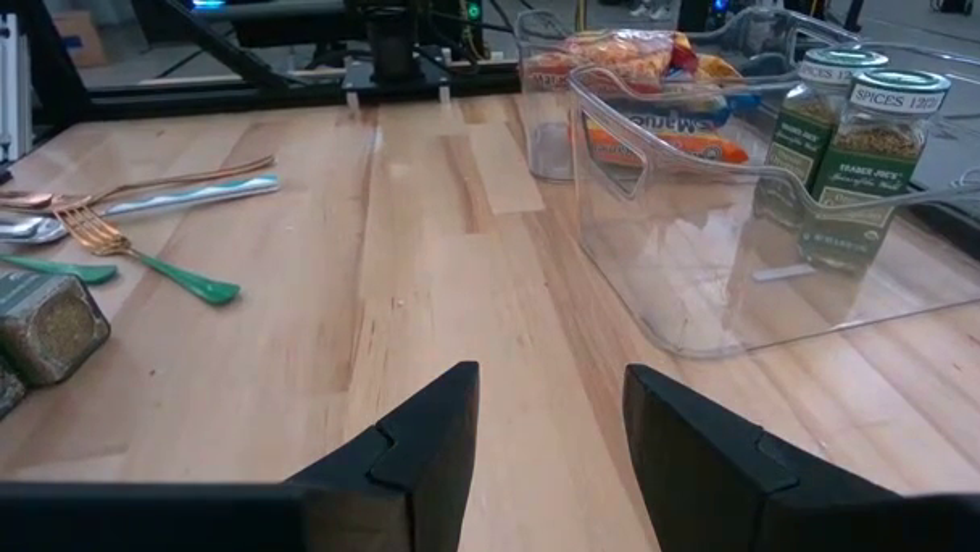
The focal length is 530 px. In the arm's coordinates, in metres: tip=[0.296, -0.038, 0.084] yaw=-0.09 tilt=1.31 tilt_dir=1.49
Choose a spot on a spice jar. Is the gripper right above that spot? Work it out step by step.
Spice jar: at (896, 97)
Where the gripper would land: below the image
Error right in the image: about 0.177 m
Error up in the image: about 0.183 m
Image right, in the arm's axes = (cos(yaw), sin(yaw)) = (cos(-0.09), sin(-0.09)) = (0.996, -0.090)
Image up, in the arm's axes = (-sin(yaw), cos(yaw)) = (0.090, 0.996)
Move = error right * image right + error up * image up = 0.177 * (0.996, -0.090) + 0.183 * (0.090, 0.996) = (0.193, 0.166) m
Goal = tip + move = (0.296, -0.038) + (0.193, 0.166) = (0.489, 0.128) m
Distance to move = sqrt(0.193^2 + 0.166^2) = 0.255 m
Lined up (within 0.02 m)? 0.255 >= 0.02, so no
